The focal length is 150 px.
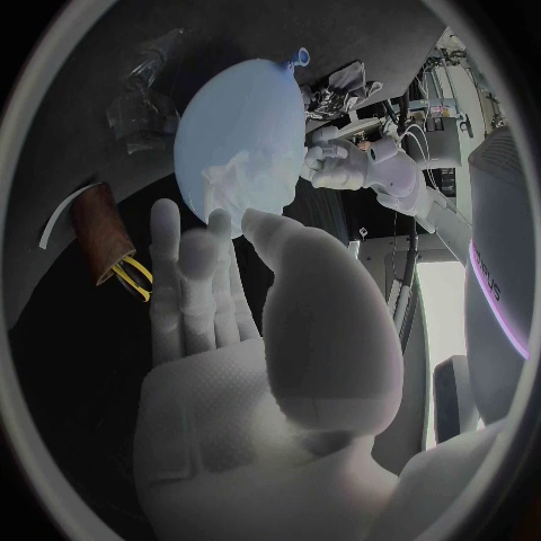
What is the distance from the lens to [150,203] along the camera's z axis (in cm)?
27.9

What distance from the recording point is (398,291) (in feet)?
1.70

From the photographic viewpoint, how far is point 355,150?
0.26 meters
